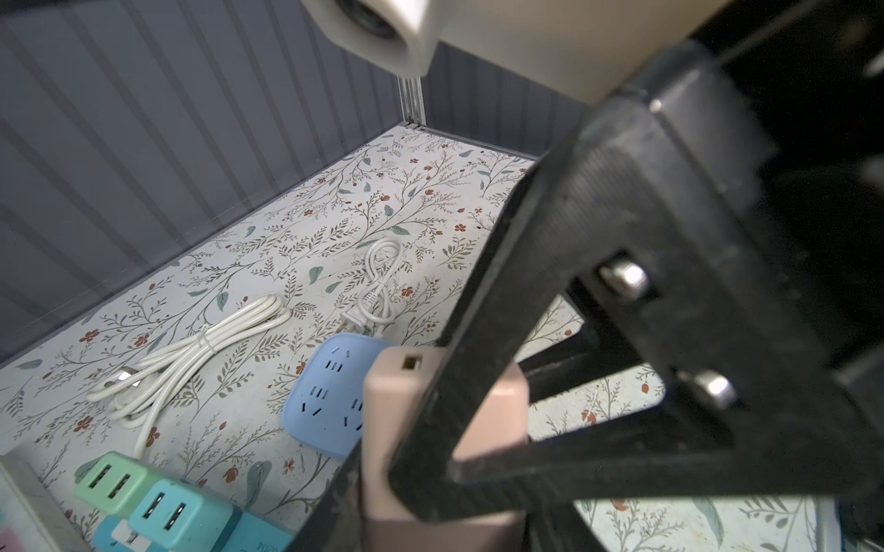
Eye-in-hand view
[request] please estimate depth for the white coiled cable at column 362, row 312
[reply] From the lens, the white coiled cable at column 362, row 312 is about 33.5 cm away.
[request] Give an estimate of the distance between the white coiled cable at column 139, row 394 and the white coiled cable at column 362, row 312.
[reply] Going straight from the white coiled cable at column 139, row 394 to the white coiled cable at column 362, row 312 covers 21.6 cm.
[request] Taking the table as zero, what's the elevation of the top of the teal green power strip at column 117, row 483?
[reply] The top of the teal green power strip at column 117, row 483 is 7.7 cm above the table.
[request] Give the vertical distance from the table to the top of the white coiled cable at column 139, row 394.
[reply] The top of the white coiled cable at column 139, row 394 is 3.8 cm above the table.
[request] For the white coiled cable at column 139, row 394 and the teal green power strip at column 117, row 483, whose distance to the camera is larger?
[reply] In this photo, of the white coiled cable at column 139, row 394 and the teal green power strip at column 117, row 483, the more distant one is the white coiled cable.
